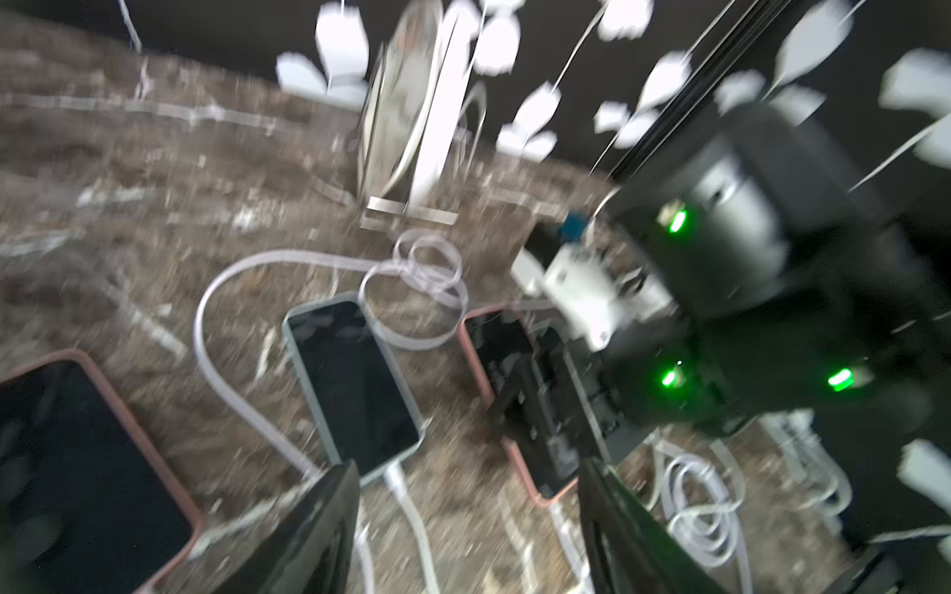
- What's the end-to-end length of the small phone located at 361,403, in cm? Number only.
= 14.8
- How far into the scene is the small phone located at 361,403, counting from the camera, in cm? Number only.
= 28.1
